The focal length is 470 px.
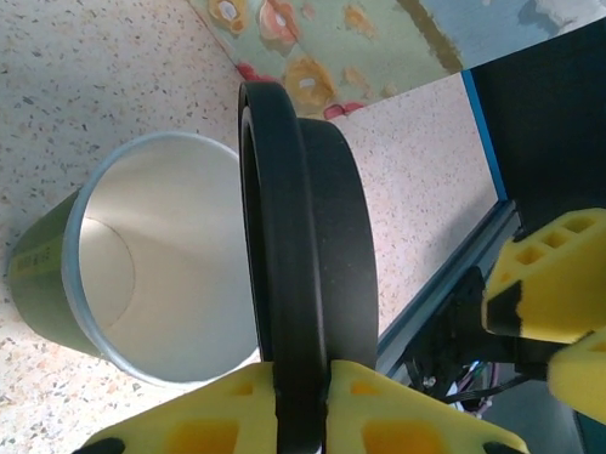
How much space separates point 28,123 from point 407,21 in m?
0.21

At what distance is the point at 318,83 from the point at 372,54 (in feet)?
0.16

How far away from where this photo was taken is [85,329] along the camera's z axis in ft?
0.43

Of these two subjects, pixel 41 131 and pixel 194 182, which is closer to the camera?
pixel 194 182

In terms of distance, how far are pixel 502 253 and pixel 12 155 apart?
0.23 meters

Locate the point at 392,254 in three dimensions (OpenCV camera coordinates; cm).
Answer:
(8.7, 2.6, 46.0)

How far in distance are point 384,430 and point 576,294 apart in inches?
5.70

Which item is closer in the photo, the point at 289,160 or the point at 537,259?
the point at 289,160

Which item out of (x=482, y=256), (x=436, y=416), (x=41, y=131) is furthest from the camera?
(x=482, y=256)

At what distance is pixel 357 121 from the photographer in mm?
447

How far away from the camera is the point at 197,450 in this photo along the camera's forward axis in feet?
0.23

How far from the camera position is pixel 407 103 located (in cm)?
52.8

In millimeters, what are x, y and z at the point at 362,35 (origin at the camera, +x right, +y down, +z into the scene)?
(35, -113, 278)

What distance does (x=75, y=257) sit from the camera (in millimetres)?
132

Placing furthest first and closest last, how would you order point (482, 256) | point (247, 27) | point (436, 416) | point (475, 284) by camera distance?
1. point (482, 256)
2. point (475, 284)
3. point (247, 27)
4. point (436, 416)

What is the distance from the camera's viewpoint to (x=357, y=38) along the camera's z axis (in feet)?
0.92

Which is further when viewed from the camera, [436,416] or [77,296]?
[77,296]

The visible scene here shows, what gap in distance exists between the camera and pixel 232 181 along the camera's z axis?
18.9cm

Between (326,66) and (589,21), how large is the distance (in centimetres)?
14.8

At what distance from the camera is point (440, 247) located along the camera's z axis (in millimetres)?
537

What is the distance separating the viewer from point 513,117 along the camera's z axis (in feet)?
2.30

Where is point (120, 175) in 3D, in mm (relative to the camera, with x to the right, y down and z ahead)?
(-70, -20, 180)

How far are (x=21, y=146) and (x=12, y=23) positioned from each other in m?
0.06
